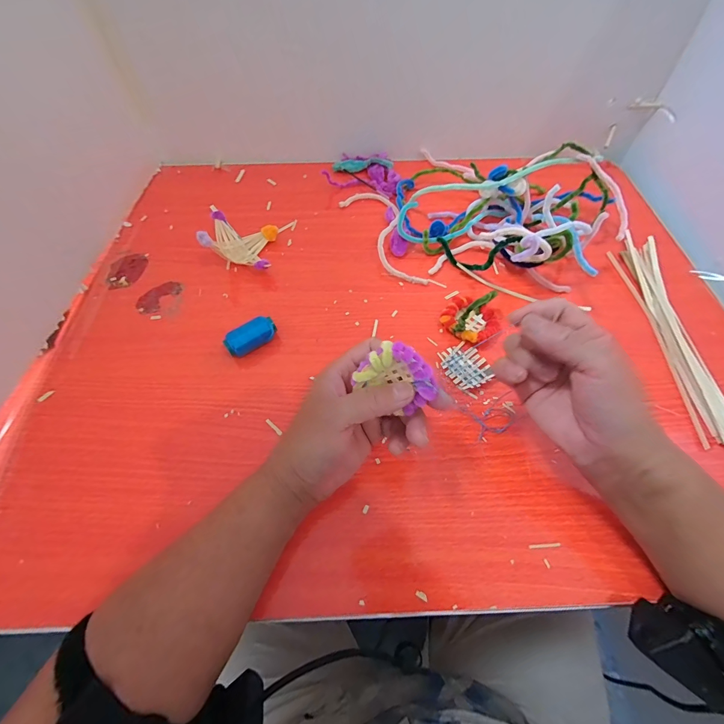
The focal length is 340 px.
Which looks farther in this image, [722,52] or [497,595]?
[722,52]

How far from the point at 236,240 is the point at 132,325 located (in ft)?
0.527

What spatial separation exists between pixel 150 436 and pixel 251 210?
33.7cm

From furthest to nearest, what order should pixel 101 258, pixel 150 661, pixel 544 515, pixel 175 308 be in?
pixel 101 258 > pixel 175 308 > pixel 544 515 > pixel 150 661

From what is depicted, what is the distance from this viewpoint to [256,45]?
501mm

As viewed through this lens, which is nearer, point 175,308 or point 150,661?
point 150,661

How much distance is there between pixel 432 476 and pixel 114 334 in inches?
14.68

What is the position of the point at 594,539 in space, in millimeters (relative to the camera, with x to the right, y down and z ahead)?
(189, 145, 276)

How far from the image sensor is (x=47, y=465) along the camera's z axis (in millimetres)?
309

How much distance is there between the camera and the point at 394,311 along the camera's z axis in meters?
0.393

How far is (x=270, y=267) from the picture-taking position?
0.428m

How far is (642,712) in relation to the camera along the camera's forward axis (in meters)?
0.393

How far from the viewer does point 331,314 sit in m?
0.392

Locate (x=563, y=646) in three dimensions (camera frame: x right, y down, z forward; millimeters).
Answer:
(262, 368, 438)

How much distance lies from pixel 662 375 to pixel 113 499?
1.783 feet

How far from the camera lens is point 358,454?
0.881 feet

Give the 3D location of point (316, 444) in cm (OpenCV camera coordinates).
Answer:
(-2.9, 5.3, 21.9)

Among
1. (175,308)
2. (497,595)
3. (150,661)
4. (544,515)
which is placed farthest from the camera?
(175,308)

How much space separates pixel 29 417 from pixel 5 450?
32 millimetres

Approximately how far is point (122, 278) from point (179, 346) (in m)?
0.139

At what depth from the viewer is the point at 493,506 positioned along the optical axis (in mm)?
289

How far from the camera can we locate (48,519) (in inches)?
11.23

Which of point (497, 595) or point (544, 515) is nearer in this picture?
point (497, 595)
